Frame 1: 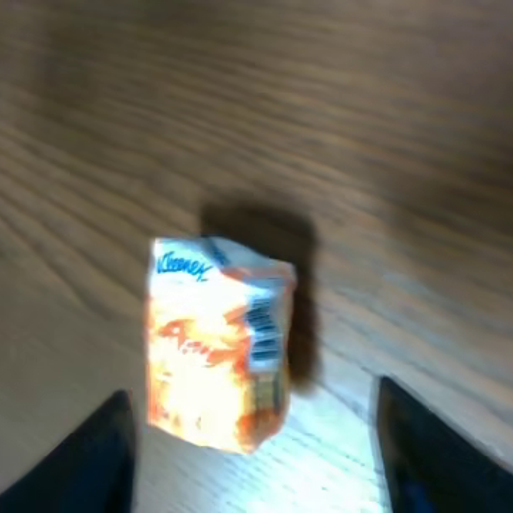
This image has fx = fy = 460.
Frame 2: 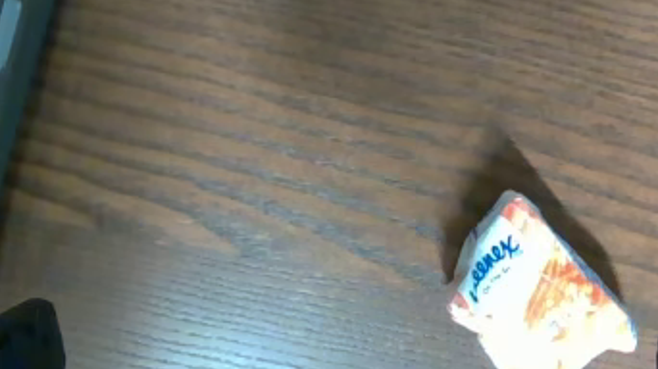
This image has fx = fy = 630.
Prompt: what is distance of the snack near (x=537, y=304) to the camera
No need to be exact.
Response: Approximately 21 centimeters

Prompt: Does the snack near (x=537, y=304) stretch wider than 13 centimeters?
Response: No

